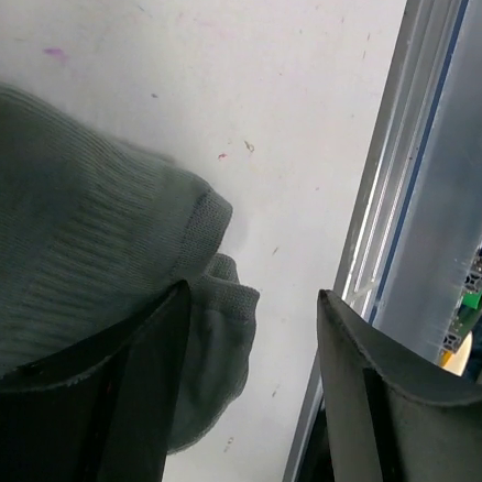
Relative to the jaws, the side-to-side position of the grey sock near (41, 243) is 4.9 centimetres left.
